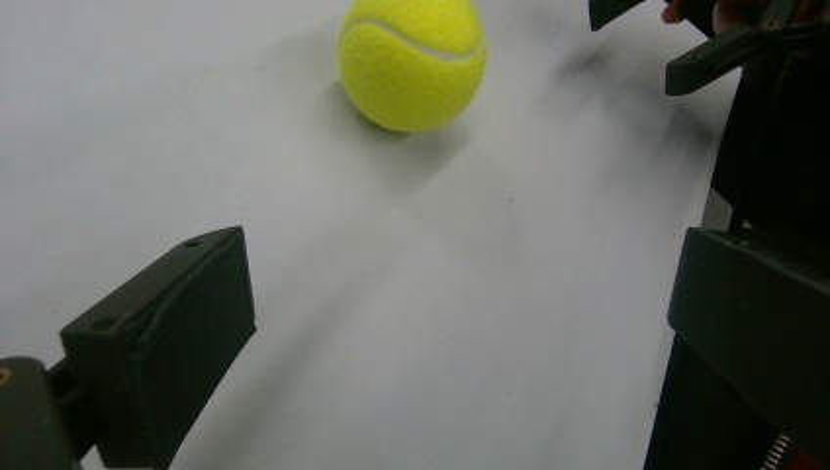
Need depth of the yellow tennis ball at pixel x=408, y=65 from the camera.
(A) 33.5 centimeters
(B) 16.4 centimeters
(B)
